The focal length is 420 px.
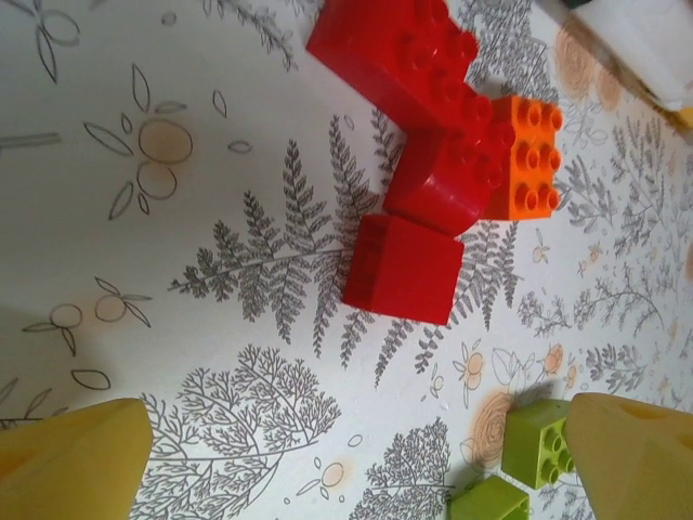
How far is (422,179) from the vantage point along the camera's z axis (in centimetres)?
13.9

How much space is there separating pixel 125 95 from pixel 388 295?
0.296 ft

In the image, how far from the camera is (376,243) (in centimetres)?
13.6

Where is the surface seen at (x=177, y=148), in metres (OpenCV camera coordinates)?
(-0.044, -0.029, 0.108)

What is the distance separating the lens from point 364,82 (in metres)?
0.131

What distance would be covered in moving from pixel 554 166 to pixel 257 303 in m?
0.139

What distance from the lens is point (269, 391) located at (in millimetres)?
131

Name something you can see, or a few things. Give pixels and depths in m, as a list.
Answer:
- orange lego (525, 156): 0.161 m

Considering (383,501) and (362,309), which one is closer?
(362,309)

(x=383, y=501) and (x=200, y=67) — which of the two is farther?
(x=383, y=501)

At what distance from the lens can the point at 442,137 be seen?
138 millimetres

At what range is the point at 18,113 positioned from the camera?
0.088 metres

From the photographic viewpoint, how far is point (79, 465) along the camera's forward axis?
7.2 cm

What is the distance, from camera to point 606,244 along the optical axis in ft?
0.856

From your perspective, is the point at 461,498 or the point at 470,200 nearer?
the point at 470,200

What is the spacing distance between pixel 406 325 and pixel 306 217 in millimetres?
61

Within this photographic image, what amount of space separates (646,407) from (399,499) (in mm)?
120

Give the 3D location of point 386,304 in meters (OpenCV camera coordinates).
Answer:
(0.011, 0.014, 0.135)
